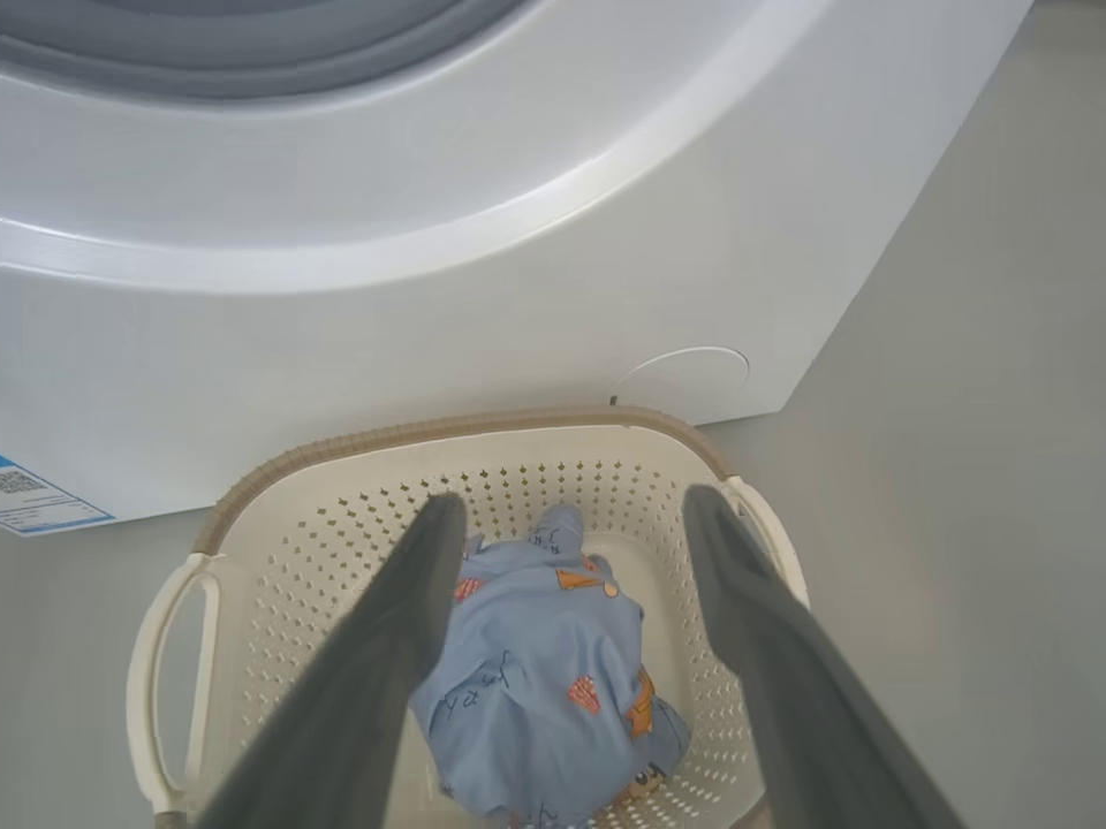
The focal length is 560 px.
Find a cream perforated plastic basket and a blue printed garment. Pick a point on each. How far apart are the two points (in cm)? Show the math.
Cream perforated plastic basket: at (297, 539), depth: about 31.8 cm
Blue printed garment: at (559, 740), depth: about 25.9 cm
Difference across the image: about 17.2 cm
Depth difference = 31.8 - 25.9 = 5.9 cm
Distance = sqrt(difference across the image^2 + depth difference^2) = sqrt(17.2^2 + 5.9^2) = 18.2 cm
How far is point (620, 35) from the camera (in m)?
0.20
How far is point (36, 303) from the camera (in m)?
0.22
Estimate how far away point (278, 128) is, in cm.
20.3
